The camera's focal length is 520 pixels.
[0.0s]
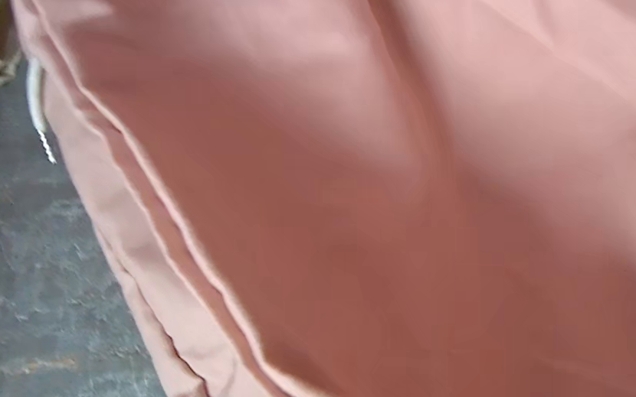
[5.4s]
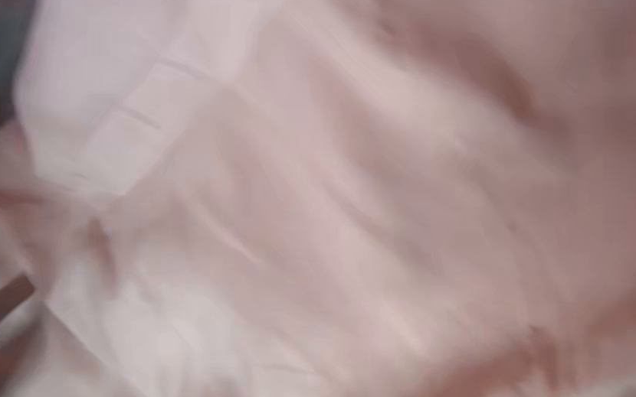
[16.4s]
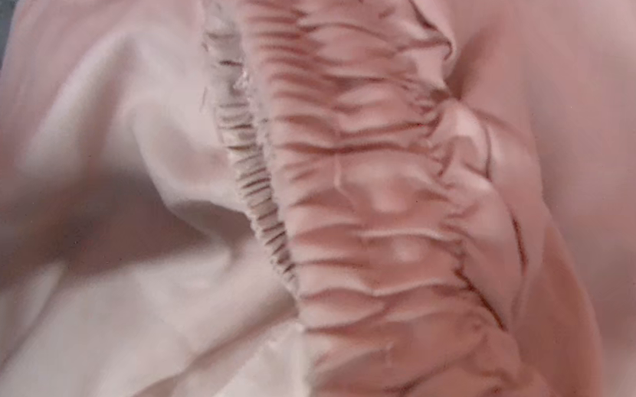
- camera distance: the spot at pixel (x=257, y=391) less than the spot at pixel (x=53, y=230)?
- yep
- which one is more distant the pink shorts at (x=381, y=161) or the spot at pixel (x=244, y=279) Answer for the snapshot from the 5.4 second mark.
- the spot at pixel (x=244, y=279)
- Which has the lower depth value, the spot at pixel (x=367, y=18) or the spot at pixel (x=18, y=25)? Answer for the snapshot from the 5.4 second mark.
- the spot at pixel (x=367, y=18)
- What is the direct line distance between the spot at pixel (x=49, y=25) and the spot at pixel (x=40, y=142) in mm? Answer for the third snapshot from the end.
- 222 mm
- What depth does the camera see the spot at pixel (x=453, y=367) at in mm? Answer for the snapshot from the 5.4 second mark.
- 163 mm
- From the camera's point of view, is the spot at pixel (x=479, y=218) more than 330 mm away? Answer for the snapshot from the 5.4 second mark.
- nope
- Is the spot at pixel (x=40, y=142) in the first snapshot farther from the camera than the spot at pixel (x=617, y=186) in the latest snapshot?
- yep
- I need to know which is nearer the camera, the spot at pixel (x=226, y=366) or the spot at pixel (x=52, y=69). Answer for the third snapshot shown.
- the spot at pixel (x=226, y=366)
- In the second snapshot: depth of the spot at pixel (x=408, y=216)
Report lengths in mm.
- 170 mm
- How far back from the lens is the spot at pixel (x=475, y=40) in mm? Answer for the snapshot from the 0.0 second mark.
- 200 mm
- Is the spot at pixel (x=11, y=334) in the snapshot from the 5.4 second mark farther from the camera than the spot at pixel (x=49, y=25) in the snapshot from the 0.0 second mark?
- yep
